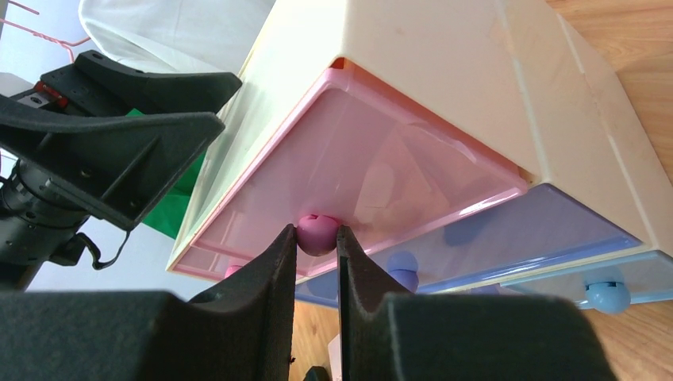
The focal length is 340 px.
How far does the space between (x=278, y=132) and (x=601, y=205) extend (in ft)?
0.411

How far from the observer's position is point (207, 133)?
19.9 centimetres

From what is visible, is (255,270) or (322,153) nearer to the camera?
(255,270)

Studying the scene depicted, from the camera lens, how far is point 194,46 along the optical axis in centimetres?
41.2

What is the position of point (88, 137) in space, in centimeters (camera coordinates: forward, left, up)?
(18.8, 13.6, 2.8)

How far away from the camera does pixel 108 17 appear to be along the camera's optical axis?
0.362 meters

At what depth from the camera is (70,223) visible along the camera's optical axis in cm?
25.2

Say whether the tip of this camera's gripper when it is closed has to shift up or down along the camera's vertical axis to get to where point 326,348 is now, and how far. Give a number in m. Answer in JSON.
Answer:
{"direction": "down", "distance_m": 0.199}

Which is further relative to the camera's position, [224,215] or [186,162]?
[186,162]

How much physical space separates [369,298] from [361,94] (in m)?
0.074

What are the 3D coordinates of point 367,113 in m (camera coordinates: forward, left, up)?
(0.102, -0.010, 0.022)

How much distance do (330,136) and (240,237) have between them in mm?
89

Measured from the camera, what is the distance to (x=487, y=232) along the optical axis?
0.151 m

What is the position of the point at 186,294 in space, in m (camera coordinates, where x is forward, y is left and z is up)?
(0.852, 0.369, -0.265)

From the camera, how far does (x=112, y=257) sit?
0.756 m

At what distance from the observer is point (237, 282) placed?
8.3cm

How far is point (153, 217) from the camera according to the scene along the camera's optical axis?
476mm

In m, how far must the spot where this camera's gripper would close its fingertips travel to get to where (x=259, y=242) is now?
0.045

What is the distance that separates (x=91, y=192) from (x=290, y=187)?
0.422ft

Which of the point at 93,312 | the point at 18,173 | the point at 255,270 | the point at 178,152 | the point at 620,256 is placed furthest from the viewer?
the point at 18,173

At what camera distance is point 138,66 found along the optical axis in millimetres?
361

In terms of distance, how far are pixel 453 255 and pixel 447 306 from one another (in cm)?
14.8

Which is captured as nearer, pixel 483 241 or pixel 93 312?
pixel 93 312

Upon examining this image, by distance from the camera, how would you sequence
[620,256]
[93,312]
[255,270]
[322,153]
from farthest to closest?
[620,256]
[322,153]
[255,270]
[93,312]

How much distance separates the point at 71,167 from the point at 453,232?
206mm

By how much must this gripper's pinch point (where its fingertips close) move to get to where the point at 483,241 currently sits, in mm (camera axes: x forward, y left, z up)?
(8, -75, -5)

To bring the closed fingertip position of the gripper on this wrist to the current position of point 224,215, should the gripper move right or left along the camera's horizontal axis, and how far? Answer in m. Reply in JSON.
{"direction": "left", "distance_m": 0.044}
